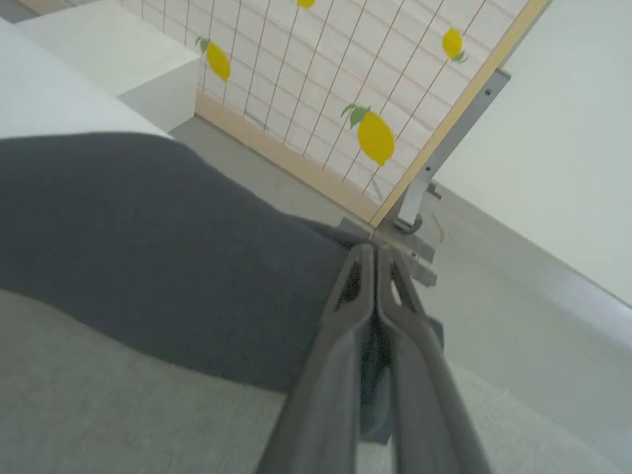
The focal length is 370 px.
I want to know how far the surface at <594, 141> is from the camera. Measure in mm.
647 mm.
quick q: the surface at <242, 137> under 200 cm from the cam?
Yes.
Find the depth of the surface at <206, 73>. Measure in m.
0.742 m.
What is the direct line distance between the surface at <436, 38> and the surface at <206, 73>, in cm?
45.8 cm.
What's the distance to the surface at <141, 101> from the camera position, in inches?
25.7 in.
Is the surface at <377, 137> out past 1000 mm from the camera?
No.
